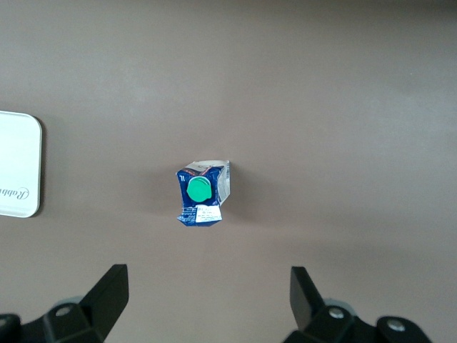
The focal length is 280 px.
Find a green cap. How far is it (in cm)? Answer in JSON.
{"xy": [198, 189], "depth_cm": 37.0}
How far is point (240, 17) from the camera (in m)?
0.53
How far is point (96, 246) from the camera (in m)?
0.60
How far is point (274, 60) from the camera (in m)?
0.53
